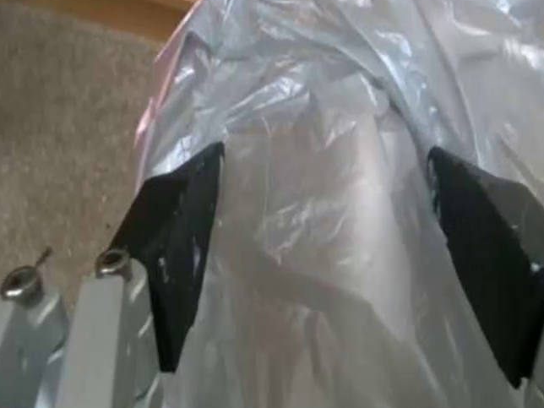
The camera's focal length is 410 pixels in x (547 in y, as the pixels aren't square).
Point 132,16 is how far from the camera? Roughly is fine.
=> ~42 cm.
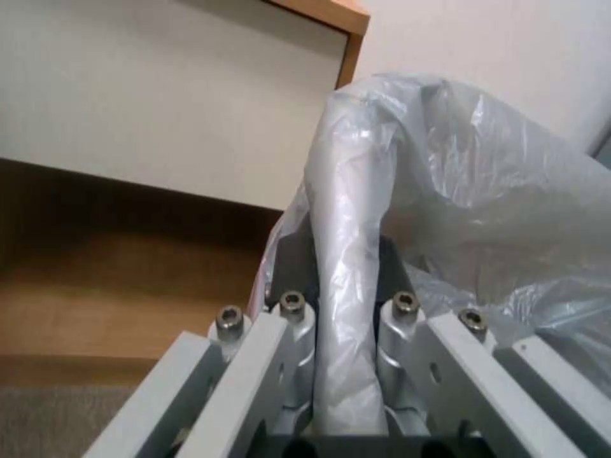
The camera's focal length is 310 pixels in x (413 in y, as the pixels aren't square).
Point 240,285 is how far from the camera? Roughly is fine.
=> ~53 cm.
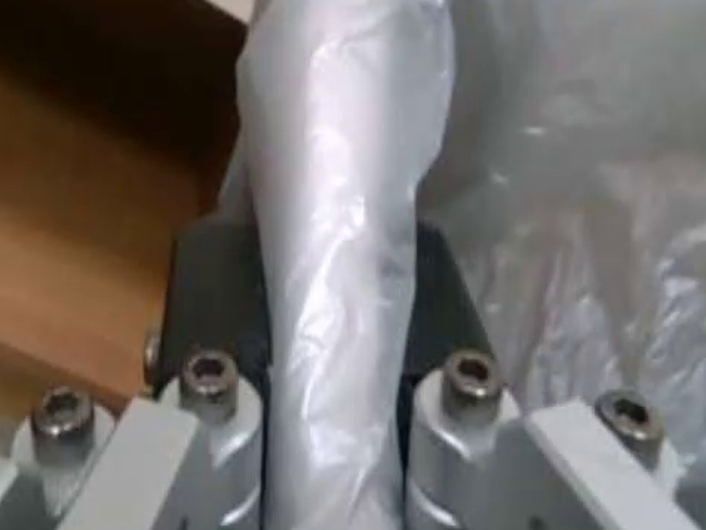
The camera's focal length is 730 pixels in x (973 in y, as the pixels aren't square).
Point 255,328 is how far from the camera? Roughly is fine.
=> ~11 cm.
